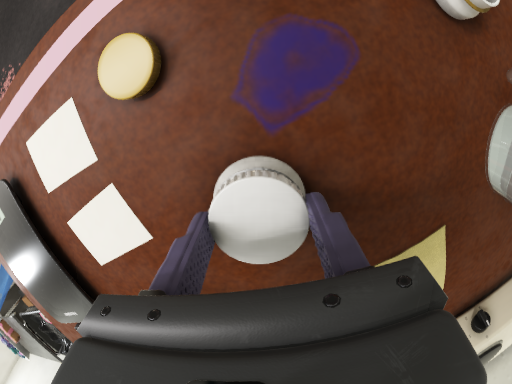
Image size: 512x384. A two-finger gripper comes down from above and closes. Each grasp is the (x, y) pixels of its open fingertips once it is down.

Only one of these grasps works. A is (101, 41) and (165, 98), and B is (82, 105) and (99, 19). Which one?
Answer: A

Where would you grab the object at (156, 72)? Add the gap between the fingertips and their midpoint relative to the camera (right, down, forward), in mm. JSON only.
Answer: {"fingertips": [[122, 113], [143, 20]], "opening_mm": 70, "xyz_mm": [-88, -88, 134]}

